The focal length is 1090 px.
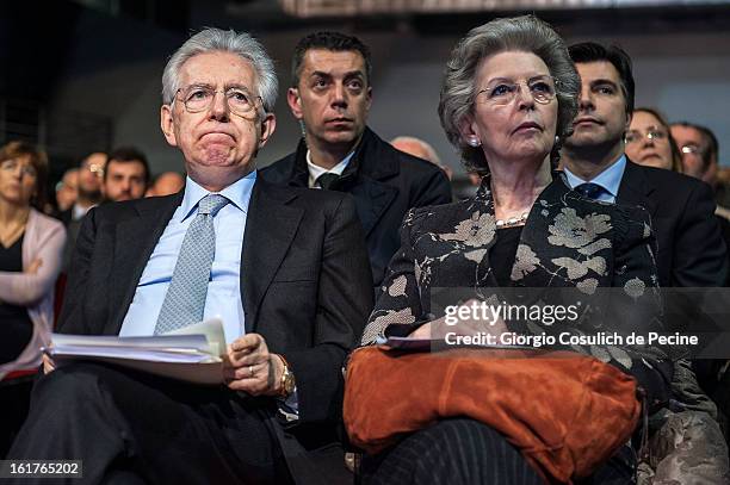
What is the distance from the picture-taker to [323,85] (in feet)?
13.1

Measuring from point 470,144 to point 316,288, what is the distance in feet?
1.65

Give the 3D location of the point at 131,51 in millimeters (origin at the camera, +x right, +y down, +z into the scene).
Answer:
(-2221, -1818, 10414)

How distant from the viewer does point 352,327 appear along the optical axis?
2.40m

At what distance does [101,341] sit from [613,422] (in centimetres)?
90

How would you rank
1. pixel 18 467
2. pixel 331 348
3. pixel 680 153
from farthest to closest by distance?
pixel 680 153 > pixel 331 348 > pixel 18 467

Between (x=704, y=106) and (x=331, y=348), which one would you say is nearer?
(x=331, y=348)

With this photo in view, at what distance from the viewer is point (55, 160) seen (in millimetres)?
10266

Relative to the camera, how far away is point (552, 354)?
1.94 m

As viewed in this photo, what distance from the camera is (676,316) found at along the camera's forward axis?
2.64 meters

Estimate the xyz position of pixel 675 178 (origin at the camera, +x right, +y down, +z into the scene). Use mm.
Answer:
(861, -178, 3029)

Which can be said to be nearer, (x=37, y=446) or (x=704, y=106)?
(x=37, y=446)

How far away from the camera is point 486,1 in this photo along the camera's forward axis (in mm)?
7961

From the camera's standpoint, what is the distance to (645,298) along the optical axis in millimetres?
2146

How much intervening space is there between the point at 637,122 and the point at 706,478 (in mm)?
1943

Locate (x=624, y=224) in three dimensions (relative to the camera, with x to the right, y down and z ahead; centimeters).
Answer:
(53, -4, 223)

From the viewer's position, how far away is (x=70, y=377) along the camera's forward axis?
1914 mm

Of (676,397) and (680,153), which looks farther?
(680,153)

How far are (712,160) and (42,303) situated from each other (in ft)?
9.58

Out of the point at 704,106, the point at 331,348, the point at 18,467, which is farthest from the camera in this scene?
the point at 704,106

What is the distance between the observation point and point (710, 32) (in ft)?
25.3

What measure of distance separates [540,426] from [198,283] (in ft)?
2.93

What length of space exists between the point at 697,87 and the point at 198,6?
15.1 feet
